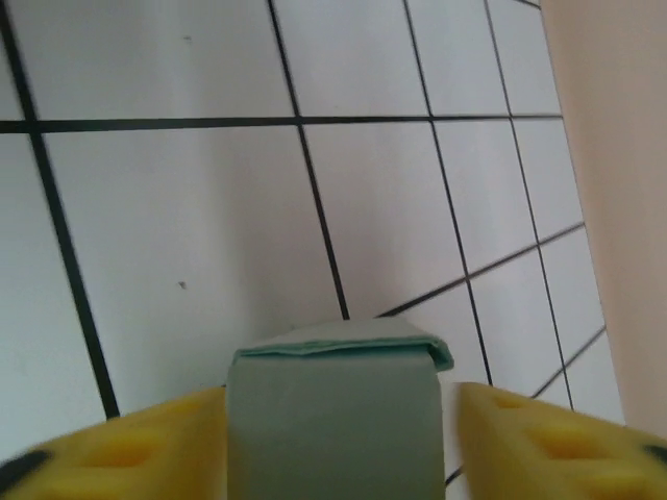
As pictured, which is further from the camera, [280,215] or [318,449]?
[280,215]

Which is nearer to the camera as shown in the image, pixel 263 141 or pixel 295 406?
pixel 295 406

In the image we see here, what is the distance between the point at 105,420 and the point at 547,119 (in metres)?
0.379

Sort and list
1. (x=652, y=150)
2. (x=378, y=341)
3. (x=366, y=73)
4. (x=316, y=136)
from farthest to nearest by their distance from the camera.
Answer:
(x=652, y=150) > (x=366, y=73) > (x=316, y=136) > (x=378, y=341)

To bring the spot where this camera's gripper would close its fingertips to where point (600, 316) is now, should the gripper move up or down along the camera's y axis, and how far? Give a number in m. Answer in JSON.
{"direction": "down", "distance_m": 0.023}

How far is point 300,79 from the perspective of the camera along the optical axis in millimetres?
189

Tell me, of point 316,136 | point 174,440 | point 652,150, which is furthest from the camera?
point 652,150

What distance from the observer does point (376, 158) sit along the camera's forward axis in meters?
0.215

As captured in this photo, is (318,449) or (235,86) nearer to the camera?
(318,449)

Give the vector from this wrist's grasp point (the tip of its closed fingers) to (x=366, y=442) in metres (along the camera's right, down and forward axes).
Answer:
(0.005, 0.004, -0.009)

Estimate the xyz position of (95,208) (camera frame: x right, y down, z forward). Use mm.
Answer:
(-77, -15, 132)

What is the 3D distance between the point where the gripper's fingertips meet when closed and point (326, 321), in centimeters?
9.1

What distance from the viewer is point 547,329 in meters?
0.312

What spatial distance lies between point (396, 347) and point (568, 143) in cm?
37.0

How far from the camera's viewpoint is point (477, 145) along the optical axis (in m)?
0.278

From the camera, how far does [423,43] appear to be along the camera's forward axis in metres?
0.252

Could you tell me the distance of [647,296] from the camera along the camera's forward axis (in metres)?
0.381

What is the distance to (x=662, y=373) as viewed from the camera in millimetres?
384

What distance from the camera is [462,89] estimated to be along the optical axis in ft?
0.896

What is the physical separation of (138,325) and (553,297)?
304 millimetres

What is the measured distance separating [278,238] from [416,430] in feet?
0.349

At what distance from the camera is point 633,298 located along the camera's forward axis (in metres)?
0.389

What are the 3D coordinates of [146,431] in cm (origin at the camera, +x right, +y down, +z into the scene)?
(-3.2, 3.1, 7.1)

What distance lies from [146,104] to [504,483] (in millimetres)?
152

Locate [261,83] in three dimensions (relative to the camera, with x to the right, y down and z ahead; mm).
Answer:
(-31, -73, 176)

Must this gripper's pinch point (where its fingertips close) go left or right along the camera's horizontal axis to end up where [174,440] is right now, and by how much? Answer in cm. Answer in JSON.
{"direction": "left", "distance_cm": 2.8}

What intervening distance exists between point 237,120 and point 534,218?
247 millimetres
